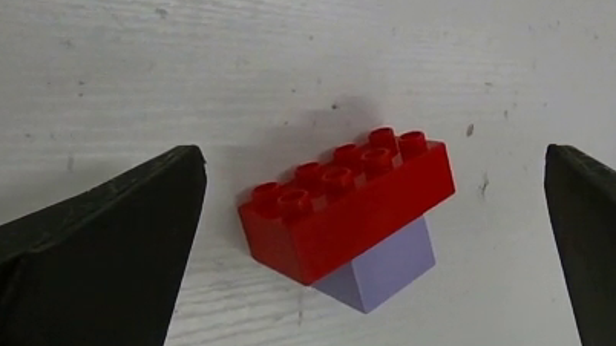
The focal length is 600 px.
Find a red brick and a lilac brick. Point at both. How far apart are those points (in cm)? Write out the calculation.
Red brick: pixel (347, 201), depth ≈ 17.6 cm
Lilac brick: pixel (382, 270), depth ≈ 18.6 cm
Offset in the image plane ≈ 2.5 cm
Depth offset = 18.6 - 17.6 = 1.0 cm
Total distance = √(offset in the image plane² + depth offset²) = √(2.5² + 1.0²) = 2.7 cm
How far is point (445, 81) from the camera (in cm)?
24.4
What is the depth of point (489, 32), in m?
0.26
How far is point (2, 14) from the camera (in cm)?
14.4
